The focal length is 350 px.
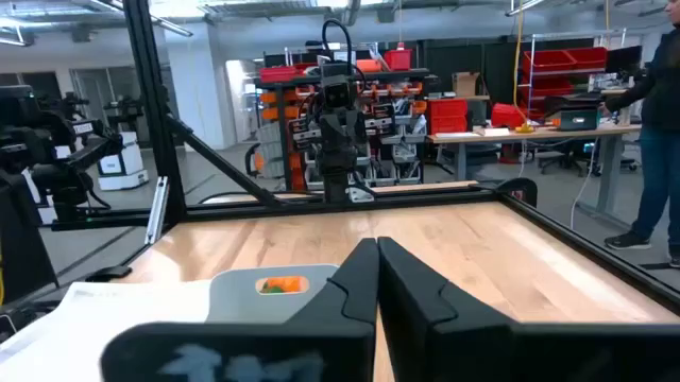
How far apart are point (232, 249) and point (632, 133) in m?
2.84

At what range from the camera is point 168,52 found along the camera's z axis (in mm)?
4904

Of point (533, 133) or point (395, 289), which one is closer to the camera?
point (395, 289)

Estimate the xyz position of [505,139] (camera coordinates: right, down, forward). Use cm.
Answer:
(109.1, -36.1, 228.3)

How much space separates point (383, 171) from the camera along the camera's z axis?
8.138 feet

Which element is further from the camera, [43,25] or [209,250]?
[43,25]

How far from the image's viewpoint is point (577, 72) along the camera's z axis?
3.70 metres

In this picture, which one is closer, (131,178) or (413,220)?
(413,220)

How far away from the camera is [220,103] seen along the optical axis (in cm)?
508.3

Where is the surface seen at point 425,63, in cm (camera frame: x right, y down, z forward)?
(103.3, -160.0, 420.7)

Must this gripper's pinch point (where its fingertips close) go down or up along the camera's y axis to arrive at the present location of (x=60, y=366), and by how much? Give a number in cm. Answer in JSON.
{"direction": "down", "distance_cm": 14.4}

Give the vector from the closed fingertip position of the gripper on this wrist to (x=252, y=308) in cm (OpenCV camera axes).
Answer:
(-10.6, 10.5, 26.2)

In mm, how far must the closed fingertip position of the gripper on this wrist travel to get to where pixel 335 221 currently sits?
605

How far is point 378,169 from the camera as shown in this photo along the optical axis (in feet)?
8.14

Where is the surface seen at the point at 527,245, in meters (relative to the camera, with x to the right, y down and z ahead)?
(0.299, 0.083, 0.549)

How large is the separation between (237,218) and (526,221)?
0.59 metres

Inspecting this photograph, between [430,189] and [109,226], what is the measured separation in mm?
746

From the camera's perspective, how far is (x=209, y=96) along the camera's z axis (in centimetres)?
503.3

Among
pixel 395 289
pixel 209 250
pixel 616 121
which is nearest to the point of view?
pixel 395 289

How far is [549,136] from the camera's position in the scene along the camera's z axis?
7.535 feet

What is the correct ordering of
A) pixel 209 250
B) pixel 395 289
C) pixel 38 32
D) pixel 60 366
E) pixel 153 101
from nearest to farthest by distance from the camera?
pixel 395 289
pixel 60 366
pixel 209 250
pixel 153 101
pixel 38 32

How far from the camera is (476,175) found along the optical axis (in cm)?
348.5

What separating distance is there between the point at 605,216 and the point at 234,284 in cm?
324.3

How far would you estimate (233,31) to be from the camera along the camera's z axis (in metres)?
4.90

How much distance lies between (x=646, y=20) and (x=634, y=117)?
301.7 centimetres

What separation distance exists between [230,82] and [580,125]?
4.42 metres

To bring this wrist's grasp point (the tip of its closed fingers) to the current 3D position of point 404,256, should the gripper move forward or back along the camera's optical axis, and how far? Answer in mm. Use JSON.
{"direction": "back", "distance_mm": 22}
